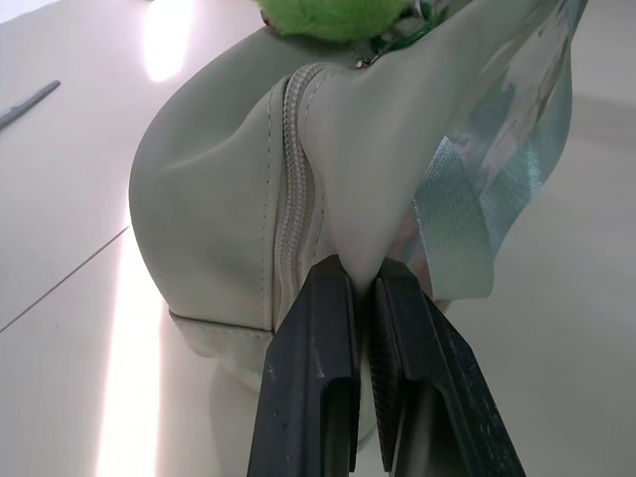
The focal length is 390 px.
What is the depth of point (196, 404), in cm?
19.7
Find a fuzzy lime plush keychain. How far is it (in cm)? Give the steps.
Pixel: (334, 20)
Endpoints: (266, 20), (396, 20)
Size in pixels = 396 - 266 = 130 px
Real size ≈ 4.5 cm
Depth = focal length * real size / size in pixels = 390 * 4.5 / 130 = 13.5 cm
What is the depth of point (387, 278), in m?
0.08
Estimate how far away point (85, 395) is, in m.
0.20
